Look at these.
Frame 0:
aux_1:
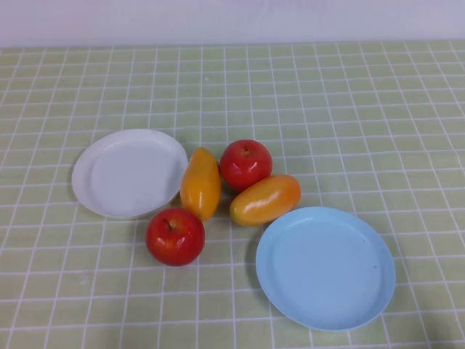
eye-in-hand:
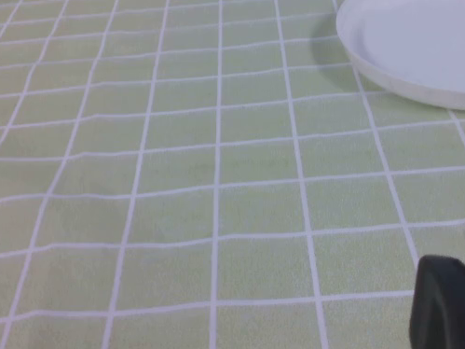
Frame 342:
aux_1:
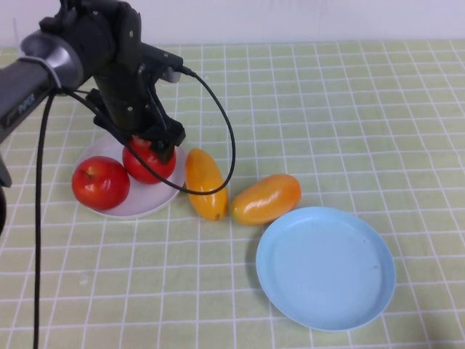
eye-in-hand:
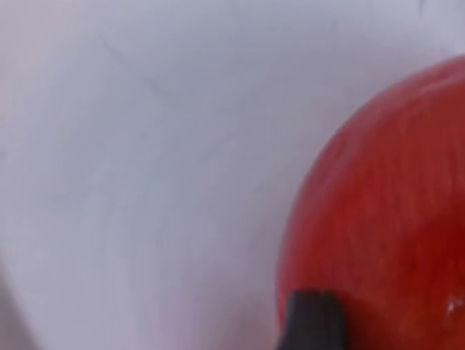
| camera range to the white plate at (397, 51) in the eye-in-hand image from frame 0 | 399 mm |
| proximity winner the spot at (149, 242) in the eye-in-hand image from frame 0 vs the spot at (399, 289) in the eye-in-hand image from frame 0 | the spot at (399, 289) in the eye-in-hand image from frame 0 |
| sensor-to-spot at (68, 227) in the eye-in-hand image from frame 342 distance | 213 mm |
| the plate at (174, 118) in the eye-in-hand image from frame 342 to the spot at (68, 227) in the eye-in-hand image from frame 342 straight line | 40 mm |
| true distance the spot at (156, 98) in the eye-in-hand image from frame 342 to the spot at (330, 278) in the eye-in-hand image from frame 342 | 107 mm |
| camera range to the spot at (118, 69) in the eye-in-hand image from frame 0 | 436 mm |
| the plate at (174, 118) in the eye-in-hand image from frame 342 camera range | 206 mm |
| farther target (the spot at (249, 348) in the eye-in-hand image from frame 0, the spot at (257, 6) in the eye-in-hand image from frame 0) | the spot at (257, 6) in the eye-in-hand image from frame 0 |
